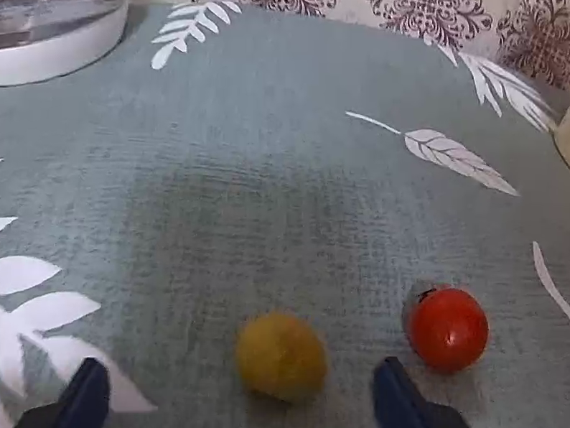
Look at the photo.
Query: If this photo were printed on thin paper and viewed through the back against a light, would the small yellow fruit located at <279, 356> appear to the right or left of the red tomato located at <447, 320>?
Result: right
Query: If a cover slid in from the right edge of the image, would the small yellow fruit located at <279, 356> be hidden before or after the red tomato located at <447, 320>?
Result: after
